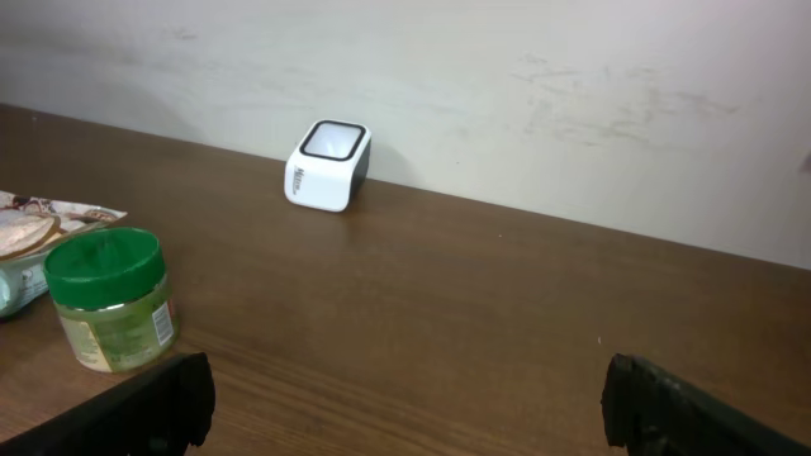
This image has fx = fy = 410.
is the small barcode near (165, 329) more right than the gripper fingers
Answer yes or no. no
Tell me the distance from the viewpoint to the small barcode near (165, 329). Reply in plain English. The small barcode near (165, 329) is at a depth of 304 millimeters.
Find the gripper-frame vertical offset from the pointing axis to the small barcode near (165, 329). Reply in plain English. The gripper's vertical error to the small barcode near (165, 329), expressed in its own frame, is 125 millimeters down.
